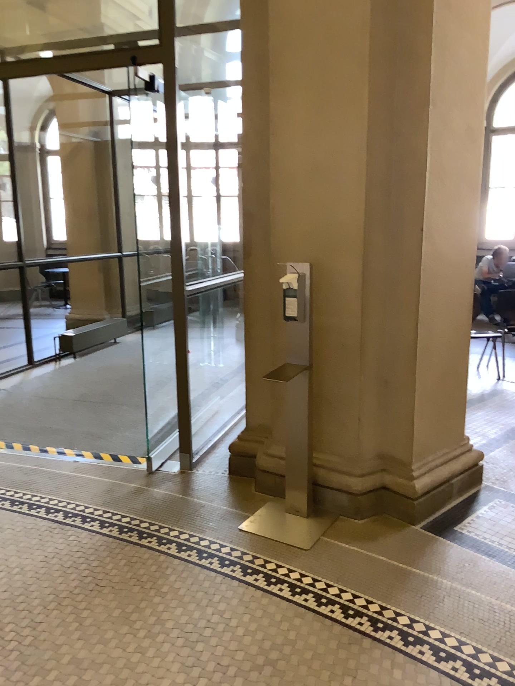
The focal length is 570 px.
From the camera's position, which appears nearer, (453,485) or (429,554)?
(429,554)

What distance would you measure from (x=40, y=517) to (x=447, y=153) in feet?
9.31

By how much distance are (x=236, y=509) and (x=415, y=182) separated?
1929 mm

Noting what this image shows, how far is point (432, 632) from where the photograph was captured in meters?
2.16

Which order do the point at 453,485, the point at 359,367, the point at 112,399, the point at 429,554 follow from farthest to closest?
the point at 112,399 → the point at 453,485 → the point at 359,367 → the point at 429,554

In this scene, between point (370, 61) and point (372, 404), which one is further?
point (372, 404)

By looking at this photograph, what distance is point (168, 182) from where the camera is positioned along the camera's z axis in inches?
132

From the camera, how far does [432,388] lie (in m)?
3.07

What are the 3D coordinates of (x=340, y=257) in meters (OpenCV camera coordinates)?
(0.41, -0.42, 2.88)

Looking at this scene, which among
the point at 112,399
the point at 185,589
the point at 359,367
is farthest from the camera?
the point at 112,399

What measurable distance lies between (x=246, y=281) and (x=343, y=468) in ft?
4.15

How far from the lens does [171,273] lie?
11.2ft

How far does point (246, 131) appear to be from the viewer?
326 centimetres

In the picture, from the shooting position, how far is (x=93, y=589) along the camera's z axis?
2.43 metres

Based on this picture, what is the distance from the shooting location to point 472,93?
115 inches

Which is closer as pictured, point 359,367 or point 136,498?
point 359,367

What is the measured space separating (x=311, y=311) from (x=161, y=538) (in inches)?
53.4

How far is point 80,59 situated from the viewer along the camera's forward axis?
3303 millimetres

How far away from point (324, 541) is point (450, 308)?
1.41 m

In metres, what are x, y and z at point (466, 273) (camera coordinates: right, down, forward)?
(1.16, -0.38, 3.19)

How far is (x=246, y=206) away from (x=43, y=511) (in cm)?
207

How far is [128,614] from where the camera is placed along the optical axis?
2277 millimetres

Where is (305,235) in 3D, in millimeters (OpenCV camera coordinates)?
(246, -548, 2973)
